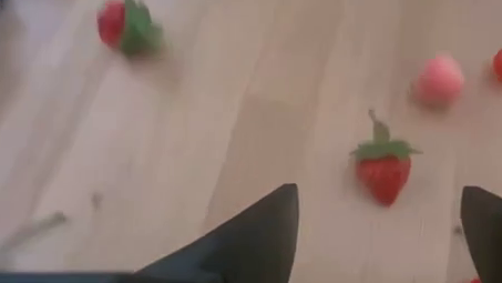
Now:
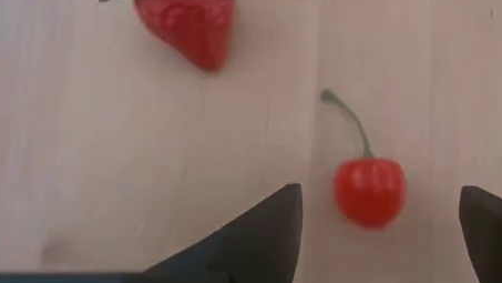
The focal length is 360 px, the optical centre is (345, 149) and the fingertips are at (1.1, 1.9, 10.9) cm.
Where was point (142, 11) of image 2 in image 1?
[361, 170]
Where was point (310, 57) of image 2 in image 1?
[447, 202]
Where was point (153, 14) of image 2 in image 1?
[368, 174]
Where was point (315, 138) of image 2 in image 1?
[449, 259]
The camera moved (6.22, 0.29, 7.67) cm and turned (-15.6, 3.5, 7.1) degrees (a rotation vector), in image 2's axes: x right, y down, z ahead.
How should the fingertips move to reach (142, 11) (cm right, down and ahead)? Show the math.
Match in image 1: (361, 170)
Lens distortion: small
Corrected for the turn = (361, 170) rotated by (15.6, -3.5, -7.1) degrees = (335, 70)
Disparity in x = 335 - 142 = 193 px
Pixels from centre = 335 - 345 = -10 px
Depth = (focal length × move right - pixels from centre × move ahead) / disparity = (360 × 6.22 - (-10) × 7.67) / 193 = (2239.2 - (-76.7)) / 193 = 2315.9 / 193 = 12.0 cm
Right of the camera = (x - centre x) × depth / focal length = (142 - 345) × 12.0 / 360 = -6.8 cm
Down from the camera = (y - centre y) × depth / focal length = (11 - 149) × 12.0 / 360 = -4.6 cm
Offset = (right, down, depth) - fingertips = (-6.8, -4.6, 12.0) - (1.1, 1.9, 10.9) = (-7.9, -6.5, 1.1) cm
Between the fingers? no
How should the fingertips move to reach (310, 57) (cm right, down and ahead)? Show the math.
Match in image 1: (447, 202)
Lens distortion: small
Corrected for the turn = (447, 202) rotated by (15.6, -3.5, -7.1) degrees = (423, 92)
Disparity in x = 423 - 310 = 113 px
Pixels from centre = 423 - 345 = 78 px
Depth = (focal length × move right - pixels from centre × move ahead) / disparity = (360 × 6.22 - 78 × 7.67) / 113 = (2239.2 - 598.26) / 113 = 1640.94 / 113 = 14.5 cm
Right of the camera = (x - centre x) × depth / focal length = (310 - 345) × 14.5 / 360 = -1.4 cm
Down from the camera = (y - centre y) × depth / focal length = (57 - 149) × 14.5 / 360 = -3.7 cm
Offset = (right, down, depth) - fingertips = (-1.4, -3.7, 14.5) - (1.1, 1.9, 10.9) = (-2.5, -5.6, 3.6) cm
Between the fingers? no
